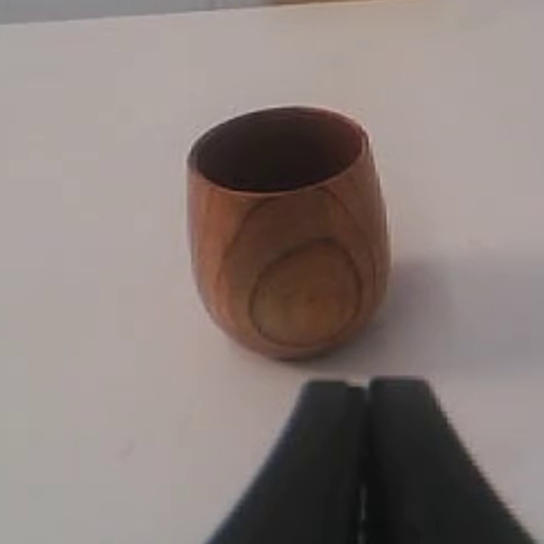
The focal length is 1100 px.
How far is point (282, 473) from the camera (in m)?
0.093
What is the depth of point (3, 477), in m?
0.367
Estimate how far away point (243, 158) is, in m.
0.415
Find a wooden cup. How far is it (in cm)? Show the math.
Position in the image: (288, 284)
Edges: (274, 108), (302, 356)
Apparent size = sqrt((302 - 274)^2 + (356 - 108)^2) = 250 px
True size ≈ 9.2 cm
Distance = focal length * true size / apparent size = 1100 * 9.2 / 250 = 40.5 cm
